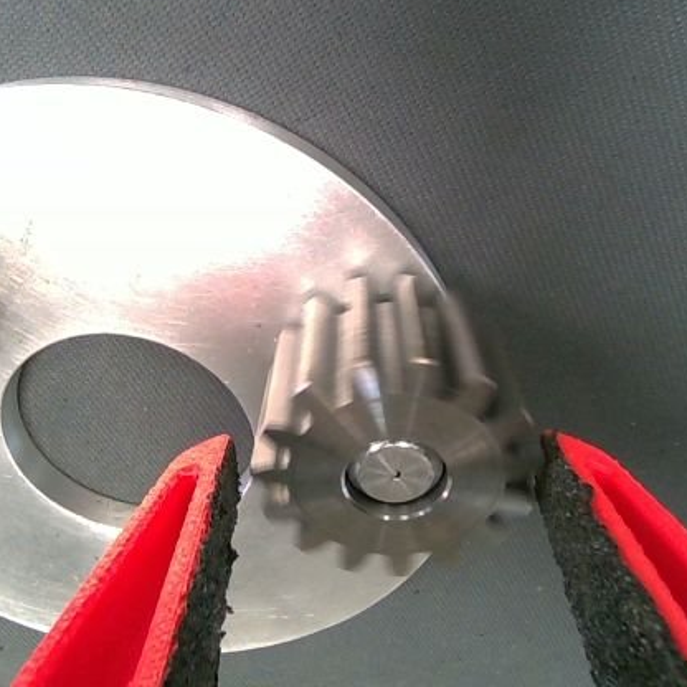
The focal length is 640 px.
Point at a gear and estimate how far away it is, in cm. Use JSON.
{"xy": [390, 464], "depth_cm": 8.8}
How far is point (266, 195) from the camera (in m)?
0.101
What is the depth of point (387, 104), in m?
0.100
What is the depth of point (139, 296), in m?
0.110
